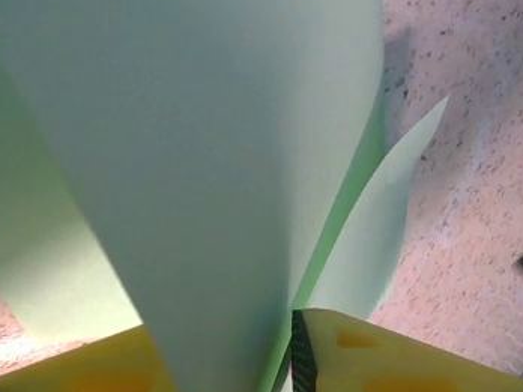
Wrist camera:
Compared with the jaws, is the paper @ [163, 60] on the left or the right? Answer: In the photo, the paper @ [163, 60] is found to the left of the gripper.
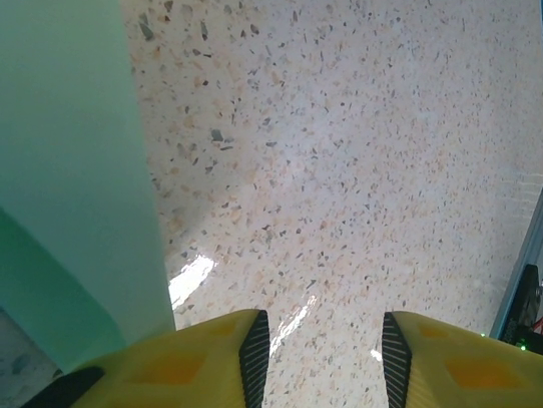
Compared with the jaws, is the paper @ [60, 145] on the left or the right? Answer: In the photo, the paper @ [60, 145] is found to the left of the gripper.
